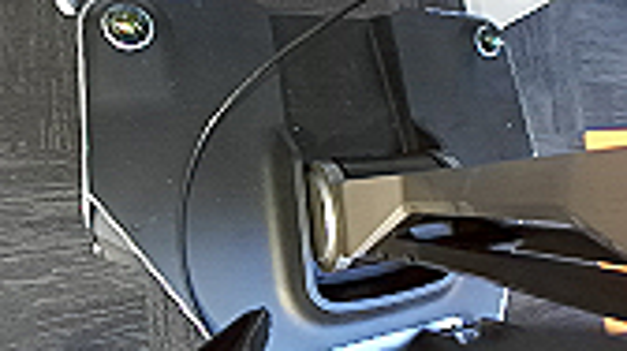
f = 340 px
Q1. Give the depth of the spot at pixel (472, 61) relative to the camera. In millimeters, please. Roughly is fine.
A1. 559 millimetres

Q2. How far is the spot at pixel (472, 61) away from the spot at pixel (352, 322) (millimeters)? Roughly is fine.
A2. 459 millimetres

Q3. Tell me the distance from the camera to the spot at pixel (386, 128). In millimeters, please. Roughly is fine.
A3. 515 millimetres

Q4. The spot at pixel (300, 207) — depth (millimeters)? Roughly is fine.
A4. 397 millimetres

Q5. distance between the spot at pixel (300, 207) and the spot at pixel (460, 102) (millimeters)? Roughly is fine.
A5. 330 millimetres

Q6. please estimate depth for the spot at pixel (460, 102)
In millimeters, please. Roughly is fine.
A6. 536 millimetres

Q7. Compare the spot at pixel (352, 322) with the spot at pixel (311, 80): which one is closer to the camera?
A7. the spot at pixel (352, 322)

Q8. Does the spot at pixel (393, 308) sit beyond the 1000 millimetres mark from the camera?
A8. no

